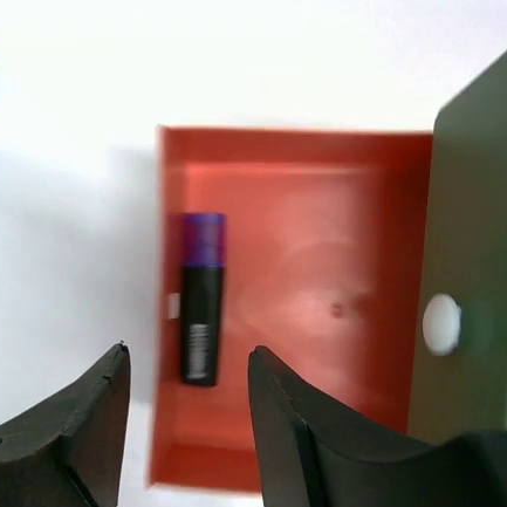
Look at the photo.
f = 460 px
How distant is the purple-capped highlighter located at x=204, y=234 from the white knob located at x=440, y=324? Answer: 0.145 meters
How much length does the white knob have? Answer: 0.022 meters
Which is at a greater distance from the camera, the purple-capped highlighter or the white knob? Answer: The purple-capped highlighter
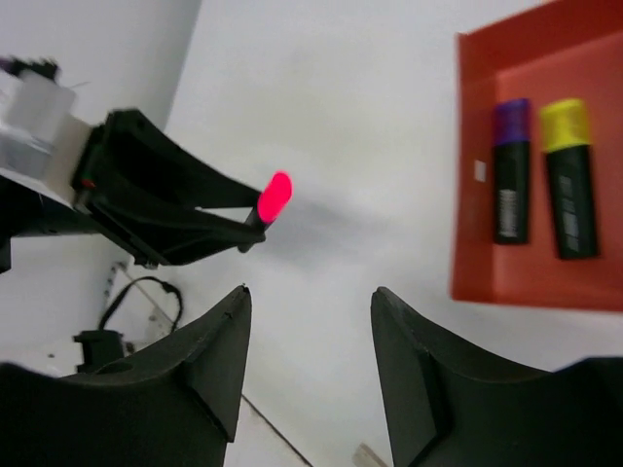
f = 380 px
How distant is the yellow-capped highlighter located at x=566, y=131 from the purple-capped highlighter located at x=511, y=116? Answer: 0.039 meters
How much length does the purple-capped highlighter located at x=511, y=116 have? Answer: 0.104 meters
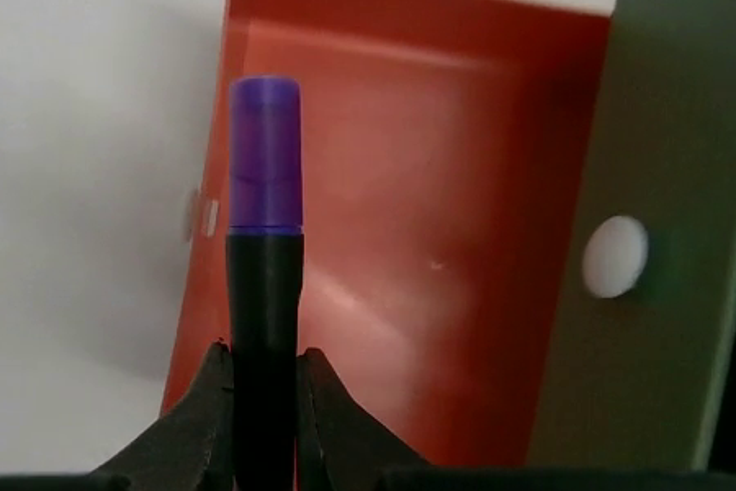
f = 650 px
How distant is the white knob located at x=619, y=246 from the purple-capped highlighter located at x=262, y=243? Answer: 0.102 meters
